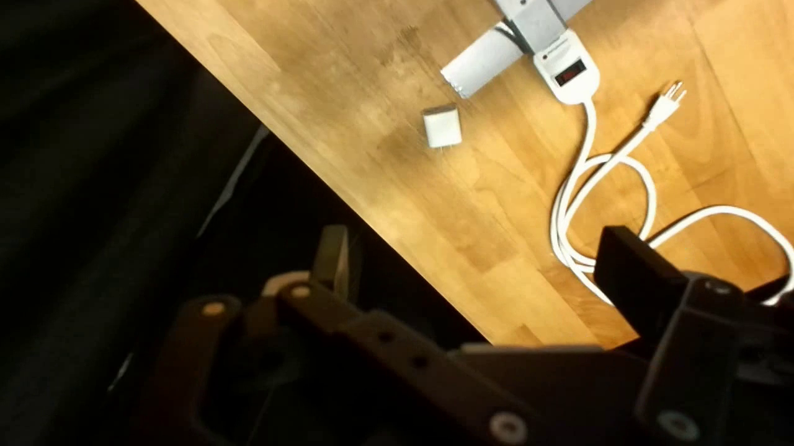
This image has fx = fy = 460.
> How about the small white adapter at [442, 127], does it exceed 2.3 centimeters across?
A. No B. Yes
B. Yes
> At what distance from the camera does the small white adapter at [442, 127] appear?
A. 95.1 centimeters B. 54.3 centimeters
B. 54.3 centimeters
